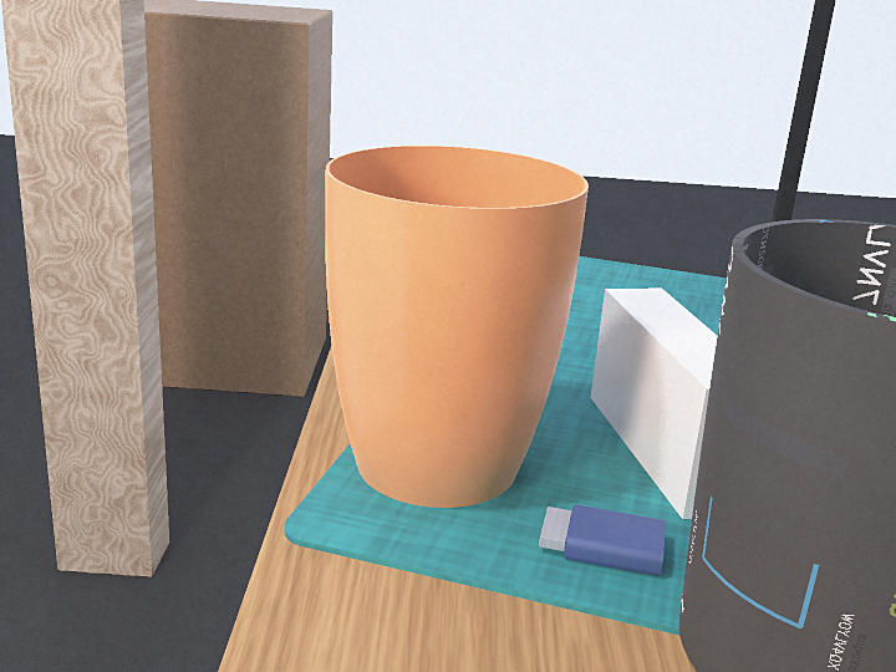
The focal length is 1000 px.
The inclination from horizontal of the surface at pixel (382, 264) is 88°.
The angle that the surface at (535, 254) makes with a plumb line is 1°.
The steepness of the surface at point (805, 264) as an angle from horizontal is 89°.
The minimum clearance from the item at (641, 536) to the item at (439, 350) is 22mm.
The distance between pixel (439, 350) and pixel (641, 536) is 100mm.
